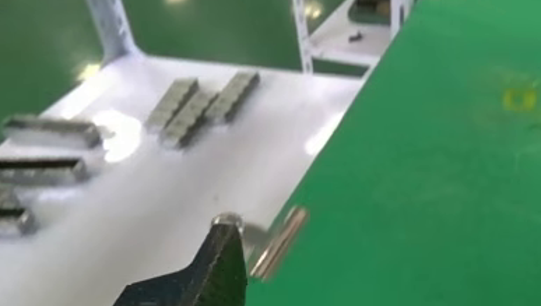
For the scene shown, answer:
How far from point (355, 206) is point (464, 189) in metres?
0.087

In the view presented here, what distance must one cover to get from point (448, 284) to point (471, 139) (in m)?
0.165

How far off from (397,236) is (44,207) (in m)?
0.368

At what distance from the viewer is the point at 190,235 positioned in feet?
1.927

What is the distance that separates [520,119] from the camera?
518mm

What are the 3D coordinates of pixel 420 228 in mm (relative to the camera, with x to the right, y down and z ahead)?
(110, 55, 434)

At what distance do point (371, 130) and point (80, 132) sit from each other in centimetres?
34.0

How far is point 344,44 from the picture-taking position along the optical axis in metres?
1.528

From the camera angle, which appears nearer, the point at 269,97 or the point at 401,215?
the point at 401,215

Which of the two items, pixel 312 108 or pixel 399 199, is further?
pixel 312 108

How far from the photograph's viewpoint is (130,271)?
0.554m

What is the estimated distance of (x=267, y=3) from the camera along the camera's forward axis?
251.3 centimetres

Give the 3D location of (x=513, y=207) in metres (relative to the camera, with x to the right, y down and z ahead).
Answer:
(0.183, 0.040, 0.434)

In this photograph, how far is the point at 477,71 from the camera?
587 mm

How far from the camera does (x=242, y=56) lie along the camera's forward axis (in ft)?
7.270

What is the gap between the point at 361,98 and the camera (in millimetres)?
580

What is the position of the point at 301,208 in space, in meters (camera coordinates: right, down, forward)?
(0.025, 0.043, 0.471)

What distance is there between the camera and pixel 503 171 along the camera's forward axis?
18.43 inches

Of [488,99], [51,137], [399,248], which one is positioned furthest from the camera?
[51,137]

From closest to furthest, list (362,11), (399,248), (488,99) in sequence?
(399,248), (488,99), (362,11)

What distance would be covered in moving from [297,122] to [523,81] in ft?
0.898

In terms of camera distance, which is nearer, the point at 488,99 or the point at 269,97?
the point at 488,99

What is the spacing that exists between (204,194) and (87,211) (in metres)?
0.110
